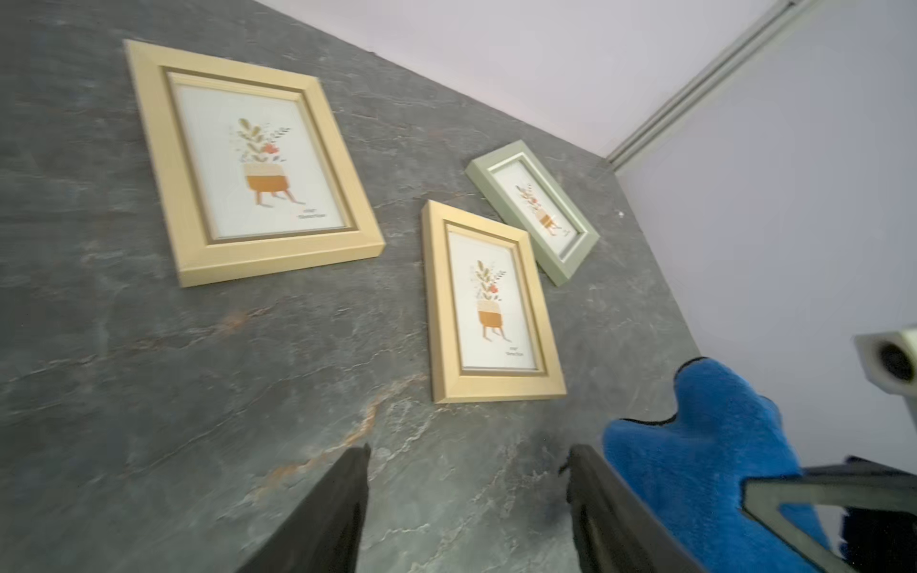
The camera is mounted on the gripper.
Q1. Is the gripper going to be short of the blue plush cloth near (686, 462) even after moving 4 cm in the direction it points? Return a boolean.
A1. True

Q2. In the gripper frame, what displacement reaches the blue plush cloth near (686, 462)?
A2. Right 12.8 cm, down 8.0 cm, forward 5.7 cm

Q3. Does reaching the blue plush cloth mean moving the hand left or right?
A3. Right

